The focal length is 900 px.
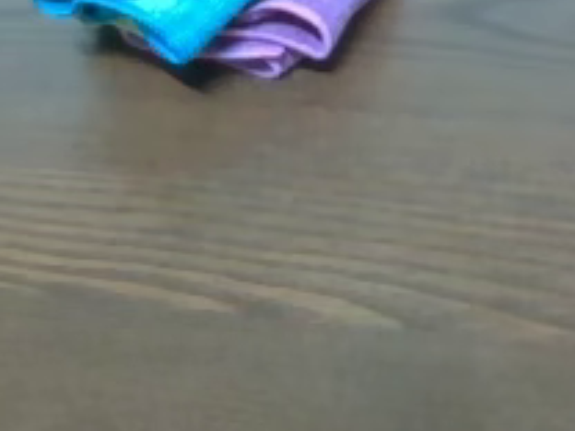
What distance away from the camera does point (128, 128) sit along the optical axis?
17.34 inches

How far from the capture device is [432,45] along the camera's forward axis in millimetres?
488

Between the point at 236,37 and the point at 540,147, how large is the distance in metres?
0.16

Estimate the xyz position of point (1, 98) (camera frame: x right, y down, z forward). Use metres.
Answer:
(-0.147, -0.059, 0.472)

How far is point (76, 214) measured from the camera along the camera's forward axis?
388 millimetres

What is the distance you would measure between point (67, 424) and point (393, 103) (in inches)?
9.06

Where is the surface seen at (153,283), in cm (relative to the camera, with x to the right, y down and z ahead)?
(-5.2, 2.7, 35.1)

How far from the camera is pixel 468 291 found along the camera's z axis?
33.6 cm

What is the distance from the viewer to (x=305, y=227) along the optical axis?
37.2cm

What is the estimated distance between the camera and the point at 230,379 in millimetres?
308

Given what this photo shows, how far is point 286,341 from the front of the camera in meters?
0.32

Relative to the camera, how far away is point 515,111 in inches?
16.99

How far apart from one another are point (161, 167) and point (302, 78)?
0.323ft

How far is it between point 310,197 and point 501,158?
89mm

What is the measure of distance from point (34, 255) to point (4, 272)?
0.046 ft

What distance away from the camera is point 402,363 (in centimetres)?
30.9

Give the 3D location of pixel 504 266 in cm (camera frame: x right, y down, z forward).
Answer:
(8.4, 2.0, 34.6)
